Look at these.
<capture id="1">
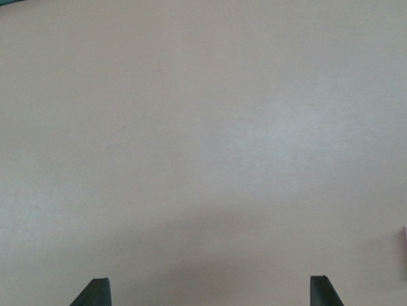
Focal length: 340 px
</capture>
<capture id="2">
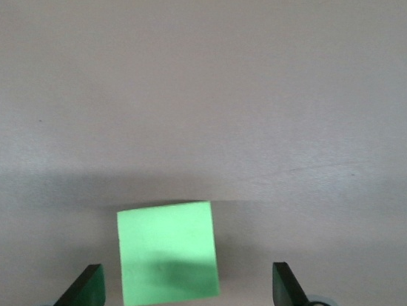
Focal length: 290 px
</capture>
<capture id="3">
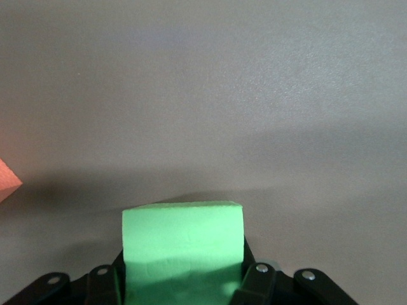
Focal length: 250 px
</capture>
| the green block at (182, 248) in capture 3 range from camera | 11.4 centimetres |
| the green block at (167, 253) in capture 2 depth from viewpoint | 18.1 centimetres |
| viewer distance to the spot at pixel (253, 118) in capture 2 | 24.6 centimetres |
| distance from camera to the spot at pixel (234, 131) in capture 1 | 46.7 centimetres |
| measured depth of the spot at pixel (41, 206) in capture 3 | 17.5 centimetres |
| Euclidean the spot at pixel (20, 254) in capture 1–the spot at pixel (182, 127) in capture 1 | 29.1 centimetres |
